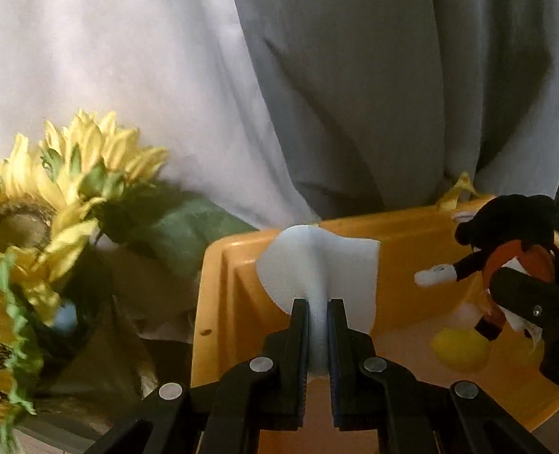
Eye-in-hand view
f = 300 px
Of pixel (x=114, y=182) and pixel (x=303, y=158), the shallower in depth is pixel (x=114, y=182).
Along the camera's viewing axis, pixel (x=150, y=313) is 28.3 cm out.
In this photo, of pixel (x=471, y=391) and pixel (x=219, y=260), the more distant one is pixel (x=219, y=260).
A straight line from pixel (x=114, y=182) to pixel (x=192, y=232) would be 7.8 cm long.
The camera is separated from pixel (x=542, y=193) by 21.8 cm.
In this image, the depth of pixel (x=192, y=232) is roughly 20.4 cm.
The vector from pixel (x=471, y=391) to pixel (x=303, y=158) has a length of 26.5 cm.
